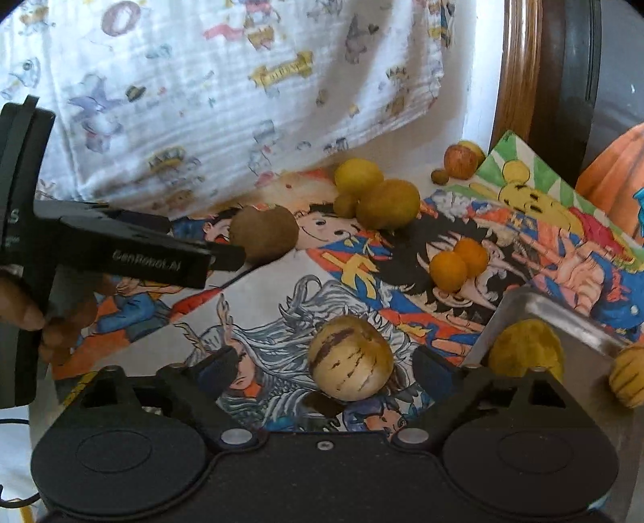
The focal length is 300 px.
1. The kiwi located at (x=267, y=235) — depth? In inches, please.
Approximately 9.6 in.
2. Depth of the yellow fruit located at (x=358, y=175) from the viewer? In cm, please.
Around 35.0 cm.
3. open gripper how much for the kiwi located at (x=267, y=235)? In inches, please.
Around 2.4 in across.
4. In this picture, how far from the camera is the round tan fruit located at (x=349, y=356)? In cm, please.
Maybe 14.6 cm.
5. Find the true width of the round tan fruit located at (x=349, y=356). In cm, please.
It's about 4.5 cm across.
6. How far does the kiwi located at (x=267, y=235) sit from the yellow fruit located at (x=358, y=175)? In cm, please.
Best guess: 16.4 cm.
